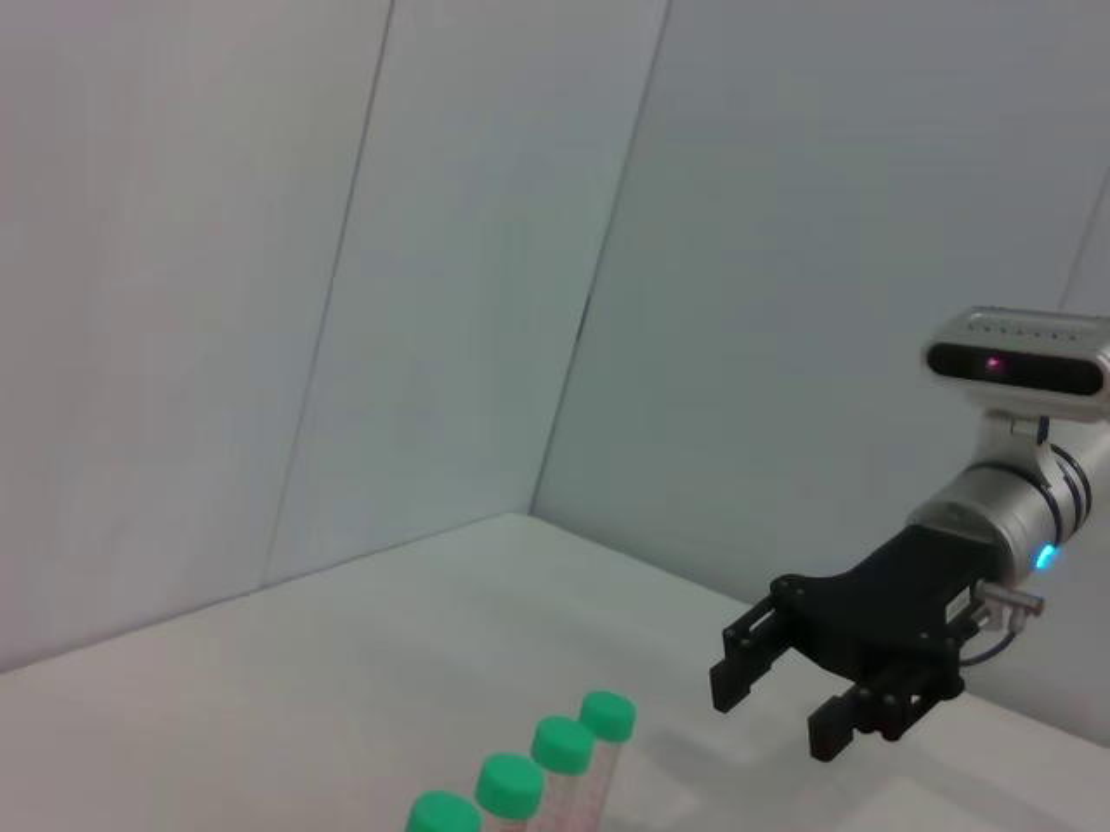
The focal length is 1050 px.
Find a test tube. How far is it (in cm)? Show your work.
Pixel: (510, 784)
Endpoints: (476, 793), (541, 793)
Apparent span = 541 - 476 = 65 px
Real span ≈ 2.0 cm
Depth = focal length · real span / apparent span = 1050 · 2.0 / 65 = 32.3 cm
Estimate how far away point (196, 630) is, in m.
0.61
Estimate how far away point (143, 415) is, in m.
0.55
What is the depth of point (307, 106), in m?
0.58
